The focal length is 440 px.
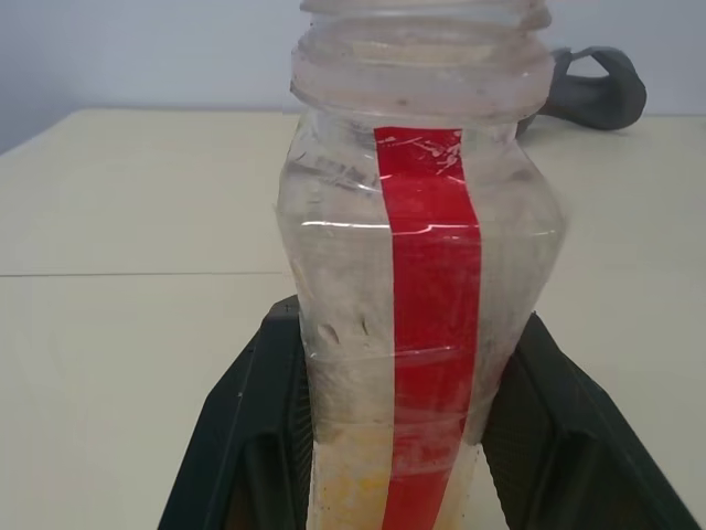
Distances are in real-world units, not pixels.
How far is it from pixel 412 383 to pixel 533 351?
19 mm

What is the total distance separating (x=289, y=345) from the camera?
2.69 inches

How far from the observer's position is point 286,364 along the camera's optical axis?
65mm

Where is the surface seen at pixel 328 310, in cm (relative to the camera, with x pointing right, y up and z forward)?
(-0.4, -0.6, 6.4)

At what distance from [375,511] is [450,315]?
42 mm

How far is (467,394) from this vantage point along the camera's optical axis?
0.067 metres

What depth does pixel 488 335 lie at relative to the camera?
64 mm

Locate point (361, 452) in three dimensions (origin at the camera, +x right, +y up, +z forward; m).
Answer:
(0.001, -0.031, 0.072)

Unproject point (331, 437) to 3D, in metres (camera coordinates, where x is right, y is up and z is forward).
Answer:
(-0.004, -0.028, 0.073)

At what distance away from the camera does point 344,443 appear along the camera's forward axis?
7.2 cm

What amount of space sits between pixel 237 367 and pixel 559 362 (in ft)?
0.158

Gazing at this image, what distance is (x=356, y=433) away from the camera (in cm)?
7.1

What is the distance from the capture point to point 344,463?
0.075 metres

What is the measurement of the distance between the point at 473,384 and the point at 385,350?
0.015 m

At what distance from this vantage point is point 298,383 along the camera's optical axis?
6.4 centimetres

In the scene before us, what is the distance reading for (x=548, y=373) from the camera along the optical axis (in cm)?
6.3

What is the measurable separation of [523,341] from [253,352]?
42 mm

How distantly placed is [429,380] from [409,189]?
2.8cm
